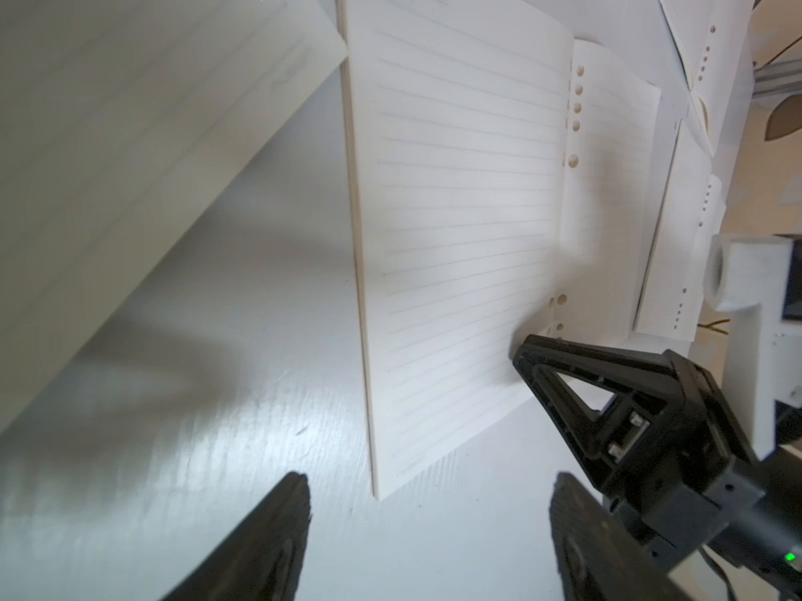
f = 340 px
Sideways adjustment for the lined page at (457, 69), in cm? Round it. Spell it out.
one centimetre to the right
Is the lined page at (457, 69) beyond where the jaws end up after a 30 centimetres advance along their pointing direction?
no
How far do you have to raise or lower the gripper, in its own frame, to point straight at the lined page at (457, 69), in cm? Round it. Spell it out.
eleven centimetres up
